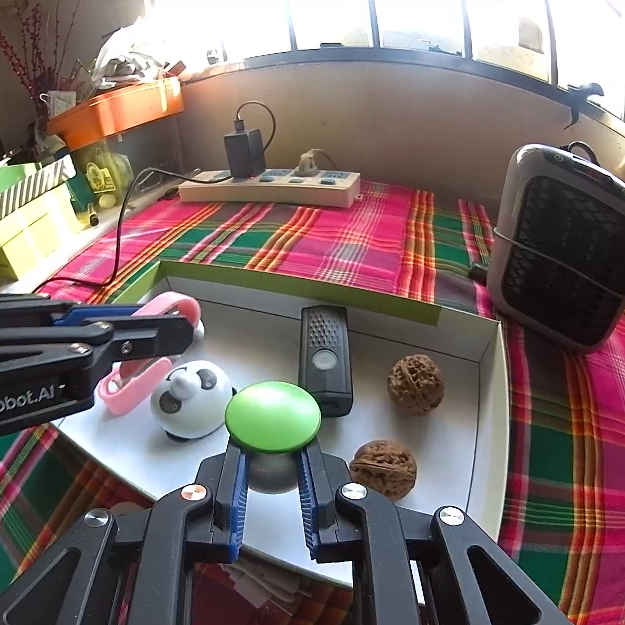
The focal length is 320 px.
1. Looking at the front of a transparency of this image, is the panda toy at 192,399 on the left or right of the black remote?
Left.
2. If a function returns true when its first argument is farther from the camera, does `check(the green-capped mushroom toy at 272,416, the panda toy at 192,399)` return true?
No.
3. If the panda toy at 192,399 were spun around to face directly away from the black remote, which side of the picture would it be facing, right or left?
Left.
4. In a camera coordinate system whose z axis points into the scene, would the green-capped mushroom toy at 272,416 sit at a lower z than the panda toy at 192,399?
Yes.
